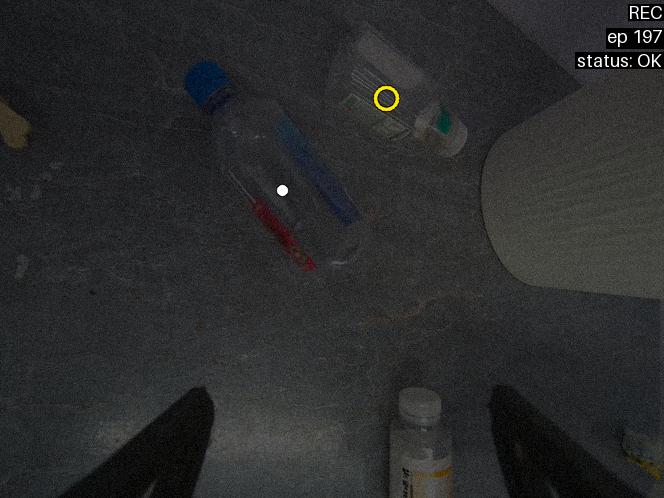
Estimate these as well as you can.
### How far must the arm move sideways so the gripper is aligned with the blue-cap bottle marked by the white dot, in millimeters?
Left by 43 millimeters.

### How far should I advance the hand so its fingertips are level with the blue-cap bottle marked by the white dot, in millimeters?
Approx. 140 millimeters.

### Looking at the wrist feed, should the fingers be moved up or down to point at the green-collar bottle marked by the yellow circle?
Up.

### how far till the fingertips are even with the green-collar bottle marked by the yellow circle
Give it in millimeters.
Approx. 226 millimeters.

